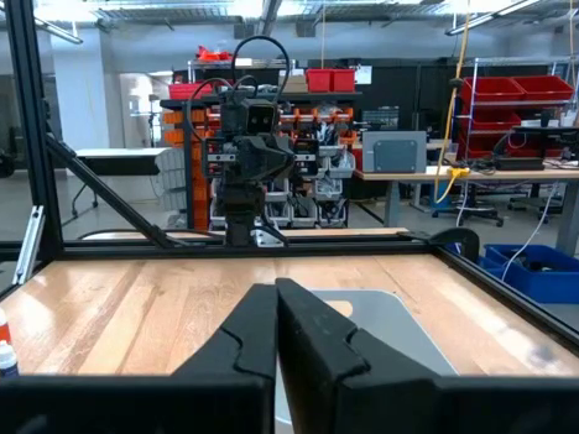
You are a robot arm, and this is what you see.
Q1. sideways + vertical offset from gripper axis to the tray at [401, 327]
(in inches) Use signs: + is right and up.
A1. 5.5, -6.2

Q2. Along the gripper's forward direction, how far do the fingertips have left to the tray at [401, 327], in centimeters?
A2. 21.0

